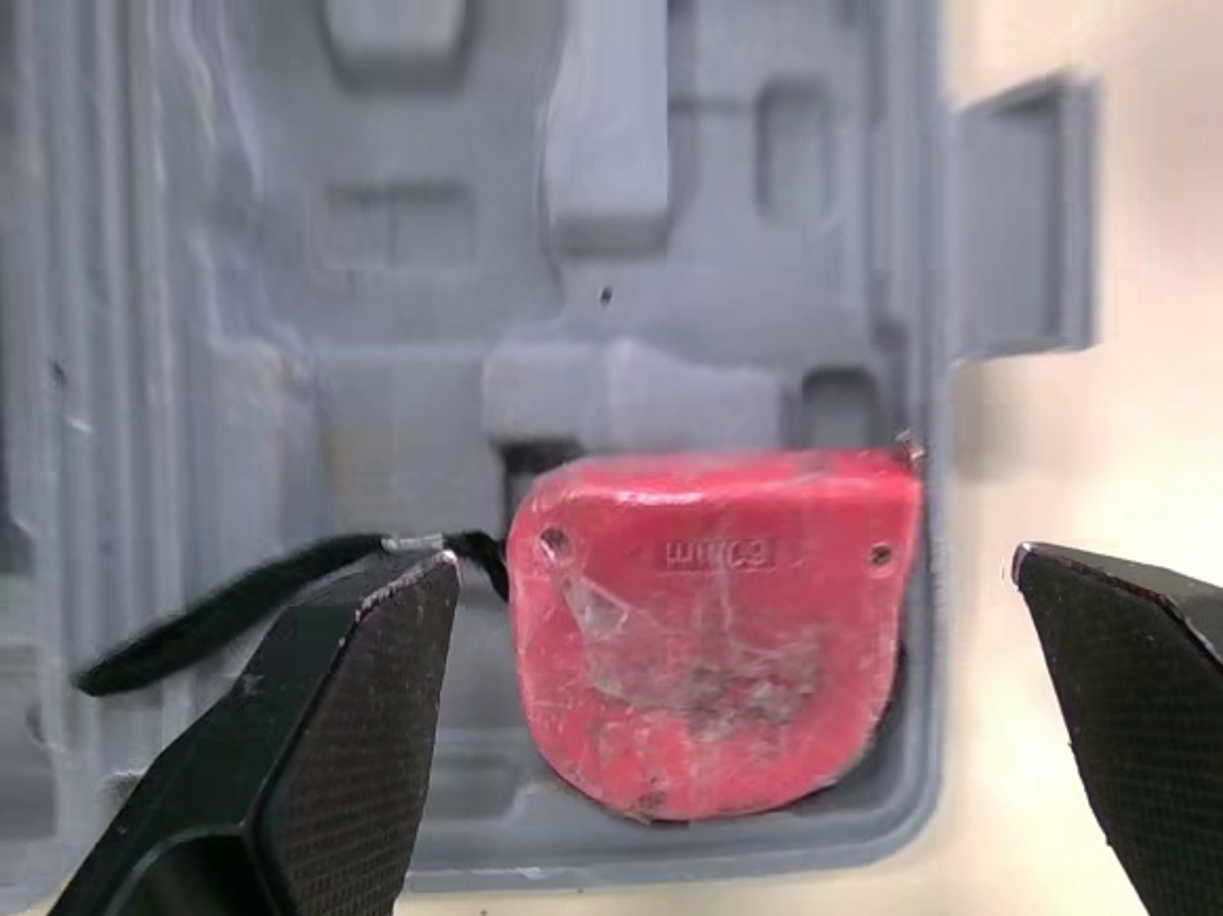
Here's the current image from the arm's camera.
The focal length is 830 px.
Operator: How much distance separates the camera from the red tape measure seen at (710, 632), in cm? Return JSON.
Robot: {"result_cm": 11.5}
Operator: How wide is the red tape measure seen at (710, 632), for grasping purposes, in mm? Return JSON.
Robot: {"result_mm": 55}
